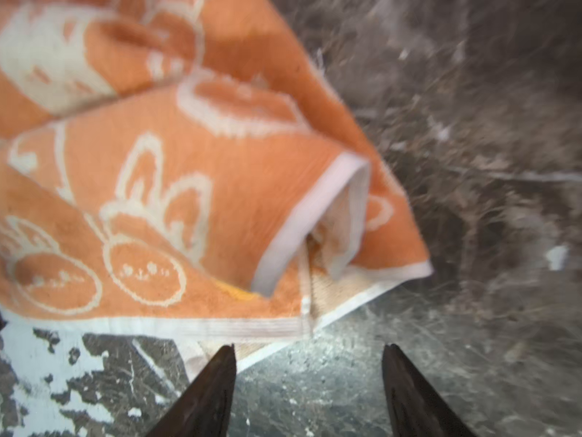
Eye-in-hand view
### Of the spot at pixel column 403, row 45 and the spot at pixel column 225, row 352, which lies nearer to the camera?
The spot at pixel column 225, row 352.

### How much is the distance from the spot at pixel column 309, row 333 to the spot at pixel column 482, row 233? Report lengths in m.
About 0.101 m.

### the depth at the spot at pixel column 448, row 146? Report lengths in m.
About 0.112 m.

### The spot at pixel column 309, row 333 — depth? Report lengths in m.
About 0.136 m.

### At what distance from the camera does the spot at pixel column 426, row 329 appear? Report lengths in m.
About 0.124 m.

